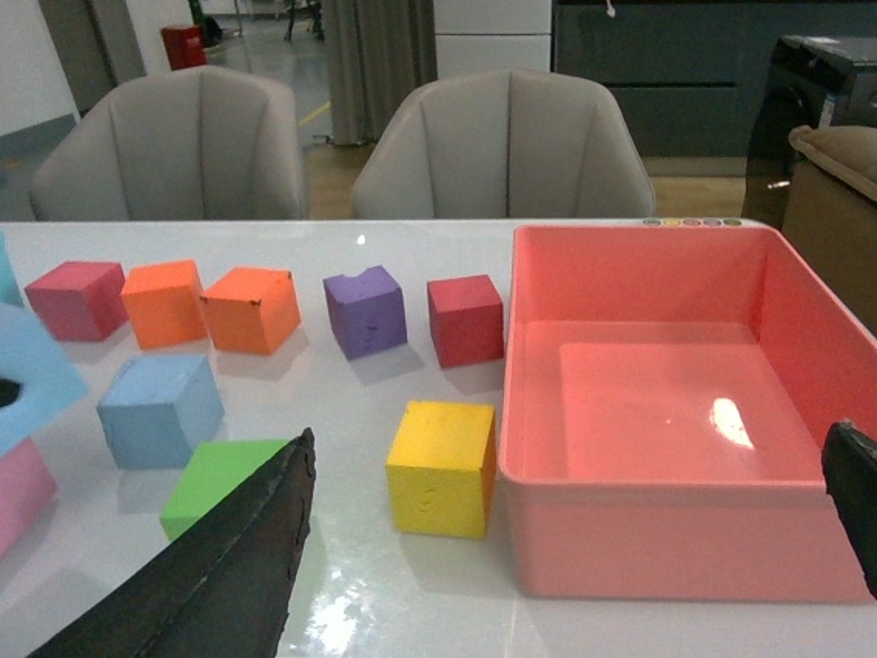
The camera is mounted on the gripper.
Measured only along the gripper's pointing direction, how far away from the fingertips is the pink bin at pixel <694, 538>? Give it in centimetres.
14.4
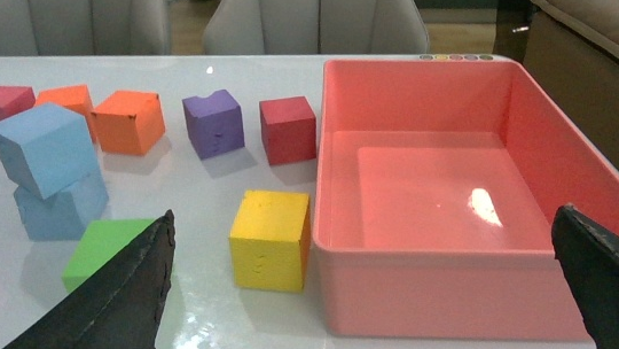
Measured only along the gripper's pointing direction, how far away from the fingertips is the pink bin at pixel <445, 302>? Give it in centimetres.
14.6
